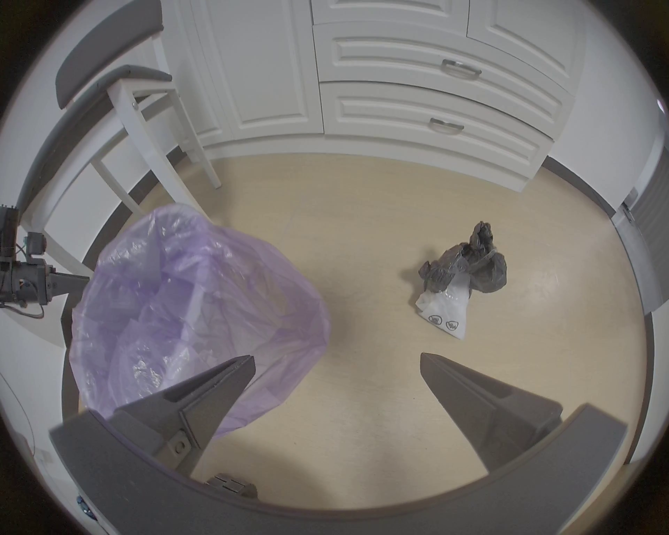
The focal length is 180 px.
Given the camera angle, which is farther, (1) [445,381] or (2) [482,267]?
(2) [482,267]

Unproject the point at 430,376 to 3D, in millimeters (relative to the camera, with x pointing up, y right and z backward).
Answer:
(-56, 50, -79)

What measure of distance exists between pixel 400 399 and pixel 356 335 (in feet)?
0.434

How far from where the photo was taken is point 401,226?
42.3 cm

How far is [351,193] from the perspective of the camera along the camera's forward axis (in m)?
0.496

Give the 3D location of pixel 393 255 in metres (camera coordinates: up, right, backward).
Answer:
(0.027, 0.129, -0.383)

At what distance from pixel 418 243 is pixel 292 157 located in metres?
0.575

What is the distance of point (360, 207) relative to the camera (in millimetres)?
465

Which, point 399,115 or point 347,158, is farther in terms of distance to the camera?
point 347,158

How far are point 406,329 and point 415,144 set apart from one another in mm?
587

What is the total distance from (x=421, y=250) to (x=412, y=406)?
0.312m

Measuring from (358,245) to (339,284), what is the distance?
0.103m

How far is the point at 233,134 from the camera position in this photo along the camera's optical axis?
589mm

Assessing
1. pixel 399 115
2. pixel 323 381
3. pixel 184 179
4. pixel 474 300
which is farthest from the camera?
pixel 184 179

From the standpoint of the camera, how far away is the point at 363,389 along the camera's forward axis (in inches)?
10.22

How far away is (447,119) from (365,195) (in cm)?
36.3

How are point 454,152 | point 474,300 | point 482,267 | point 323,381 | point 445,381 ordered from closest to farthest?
point 445,381 < point 482,267 < point 323,381 < point 474,300 < point 454,152

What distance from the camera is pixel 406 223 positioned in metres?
0.427

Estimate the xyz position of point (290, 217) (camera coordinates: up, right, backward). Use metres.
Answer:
(0.135, -0.115, -0.462)

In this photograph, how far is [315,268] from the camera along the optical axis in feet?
1.245

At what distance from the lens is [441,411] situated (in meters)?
0.226

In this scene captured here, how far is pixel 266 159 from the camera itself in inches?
25.44

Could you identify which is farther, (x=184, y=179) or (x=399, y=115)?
(x=184, y=179)
